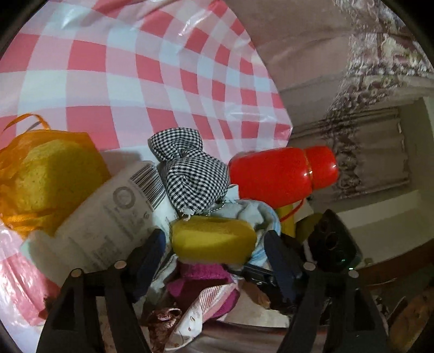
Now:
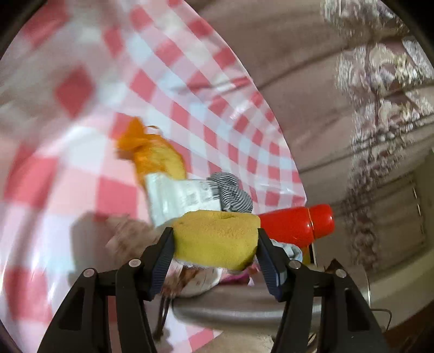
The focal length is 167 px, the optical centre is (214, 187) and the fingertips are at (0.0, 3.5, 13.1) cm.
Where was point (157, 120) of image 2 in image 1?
[40, 88]
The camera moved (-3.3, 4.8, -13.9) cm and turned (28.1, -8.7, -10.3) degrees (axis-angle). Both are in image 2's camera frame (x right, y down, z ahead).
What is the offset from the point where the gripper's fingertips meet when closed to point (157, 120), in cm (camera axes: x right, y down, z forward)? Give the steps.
Match in image 1: (40, 88)
Lens distortion: too large to triangulate
Depth ≈ 27.3 cm
Right of the camera ≈ -10.3 cm
Down from the camera ≈ -12.1 cm
Offset = (right, down, depth) - fingertips = (-10.3, -12.1, 27.3) - (0.0, 3.5, 13.1) = (-10.3, -15.6, 14.2) cm
Would closing now pinch that exact spot? no
